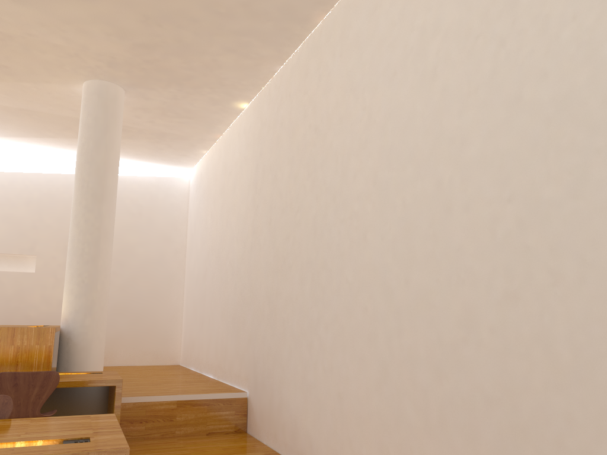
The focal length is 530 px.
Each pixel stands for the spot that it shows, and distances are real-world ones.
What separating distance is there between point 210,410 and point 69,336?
1.54 m

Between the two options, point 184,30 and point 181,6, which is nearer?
point 181,6

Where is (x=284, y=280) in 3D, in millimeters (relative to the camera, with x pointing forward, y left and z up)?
(4490, 160, -453)

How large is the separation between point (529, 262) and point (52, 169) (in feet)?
26.2

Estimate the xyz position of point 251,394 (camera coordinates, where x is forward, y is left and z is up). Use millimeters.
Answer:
(5074, 506, -1611)

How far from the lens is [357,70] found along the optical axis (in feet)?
11.7

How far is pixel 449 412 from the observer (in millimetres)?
2423

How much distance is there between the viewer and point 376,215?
3168 mm

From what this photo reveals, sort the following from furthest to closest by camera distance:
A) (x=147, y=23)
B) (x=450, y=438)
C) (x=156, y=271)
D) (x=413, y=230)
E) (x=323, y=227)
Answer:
(x=156, y=271)
(x=147, y=23)
(x=323, y=227)
(x=413, y=230)
(x=450, y=438)

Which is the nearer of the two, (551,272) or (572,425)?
(572,425)

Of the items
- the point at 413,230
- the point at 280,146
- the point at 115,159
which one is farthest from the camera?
the point at 115,159

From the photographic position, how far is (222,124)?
668 centimetres

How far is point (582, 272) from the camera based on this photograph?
72.5 inches

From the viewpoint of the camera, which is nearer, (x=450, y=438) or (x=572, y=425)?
(x=572, y=425)

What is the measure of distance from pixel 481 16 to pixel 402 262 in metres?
1.28

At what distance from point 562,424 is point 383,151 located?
1.78m

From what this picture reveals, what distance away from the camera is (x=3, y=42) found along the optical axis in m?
4.90

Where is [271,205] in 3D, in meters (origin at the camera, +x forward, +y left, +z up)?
(4.96, 0.30, 0.20)

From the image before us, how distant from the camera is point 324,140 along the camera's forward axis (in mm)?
3965

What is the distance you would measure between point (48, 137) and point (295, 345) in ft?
17.2

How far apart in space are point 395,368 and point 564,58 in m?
1.72

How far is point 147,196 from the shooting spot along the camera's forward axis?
28.6 feet

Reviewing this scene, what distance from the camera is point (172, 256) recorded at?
8.70 meters
